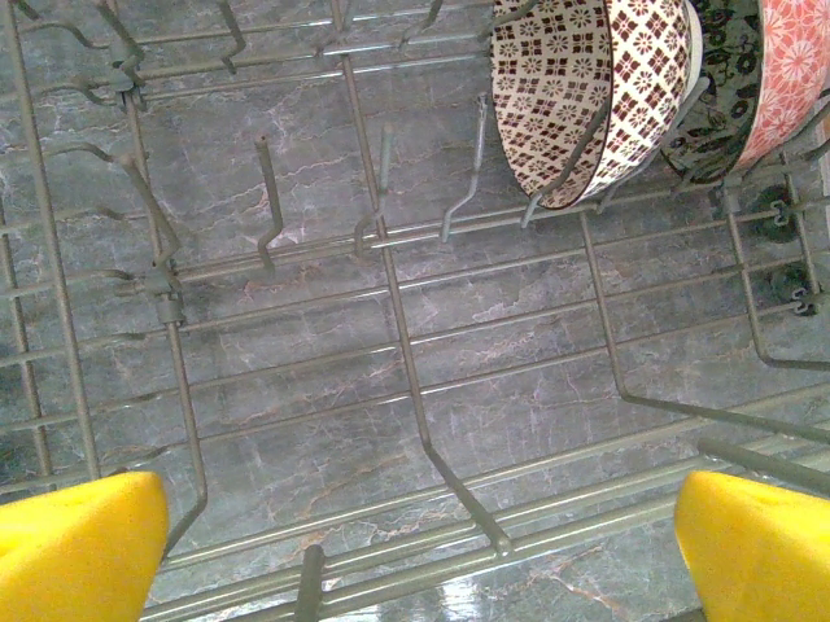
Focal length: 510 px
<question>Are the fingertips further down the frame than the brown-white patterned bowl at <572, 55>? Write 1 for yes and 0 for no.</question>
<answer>1</answer>
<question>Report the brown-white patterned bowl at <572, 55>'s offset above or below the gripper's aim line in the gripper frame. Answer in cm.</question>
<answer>up: 7.6</answer>
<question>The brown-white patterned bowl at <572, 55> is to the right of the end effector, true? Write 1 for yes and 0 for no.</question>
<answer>1</answer>
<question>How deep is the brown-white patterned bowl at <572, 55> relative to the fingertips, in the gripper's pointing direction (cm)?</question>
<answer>22.2</answer>
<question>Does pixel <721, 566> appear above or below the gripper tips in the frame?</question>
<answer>below</answer>
